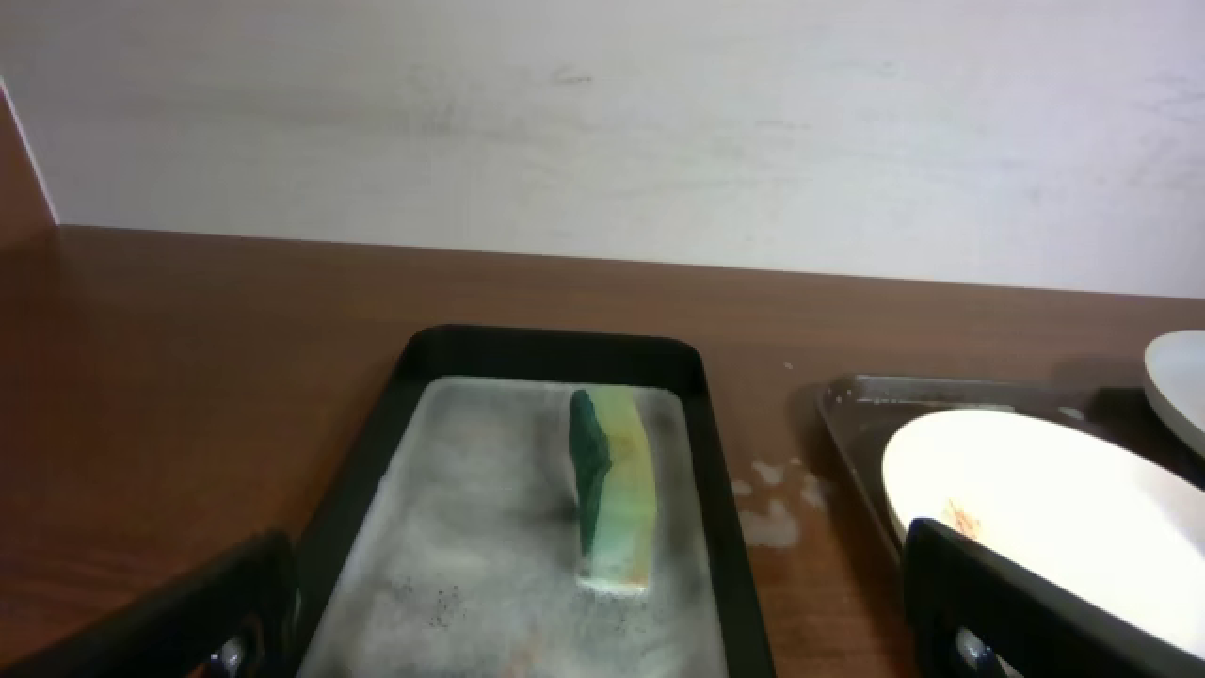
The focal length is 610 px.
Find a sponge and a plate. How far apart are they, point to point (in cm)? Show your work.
Sponge: at (609, 441), depth ~ 29.8 cm
Plate: at (1060, 500), depth ~ 34.8 cm
Offset in the image plane ~ 26.4 cm
Depth offset = 34.8 - 29.8 = 5.0 cm
Straight-line distance = sqrt(offset in the image plane**2 + depth offset**2) = sqrt(26.4**2 + 5.0**2) = 26.9 cm
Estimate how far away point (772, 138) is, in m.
0.558
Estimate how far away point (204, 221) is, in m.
0.607
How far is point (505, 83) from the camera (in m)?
0.538
